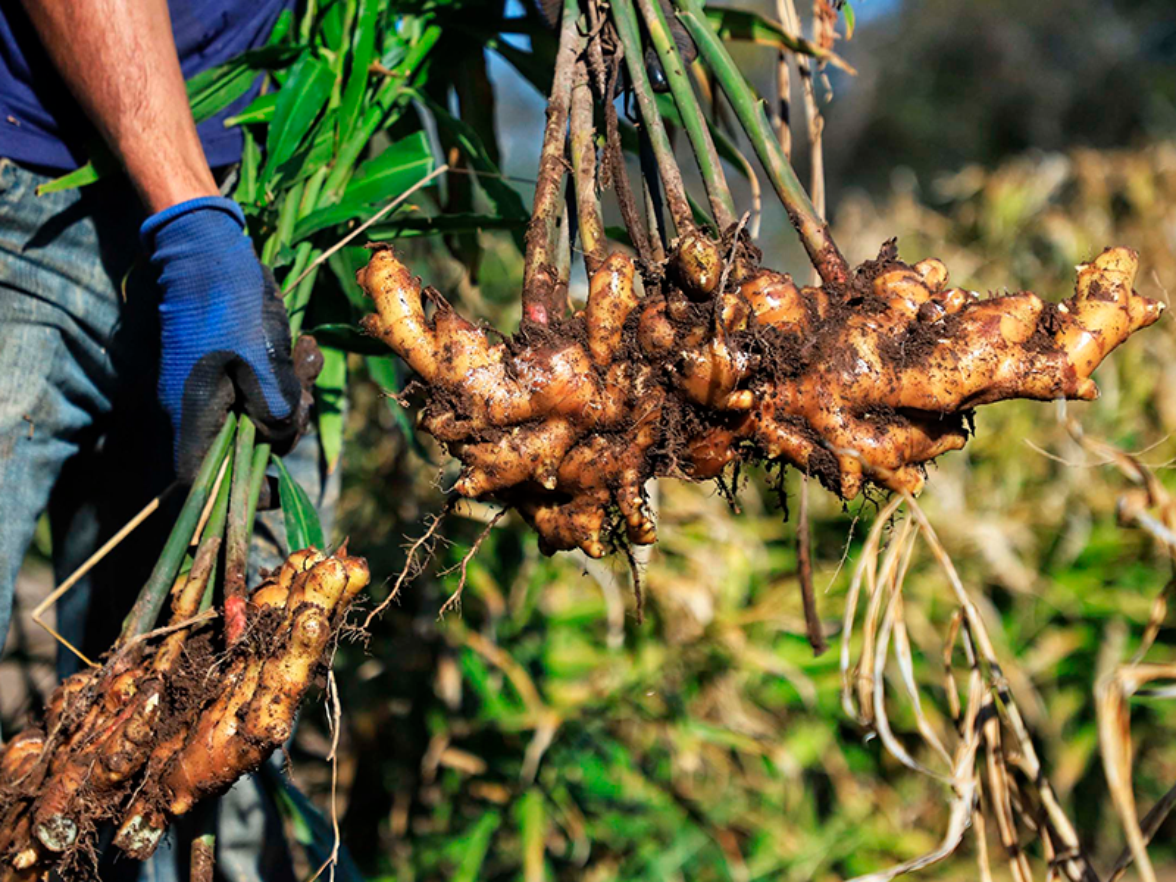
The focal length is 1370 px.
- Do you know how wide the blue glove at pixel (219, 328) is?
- 8.9 cm
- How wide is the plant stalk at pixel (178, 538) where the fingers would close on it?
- 1.3 cm
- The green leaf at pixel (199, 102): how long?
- 23.2 cm
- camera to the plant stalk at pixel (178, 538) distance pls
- 92.3 cm
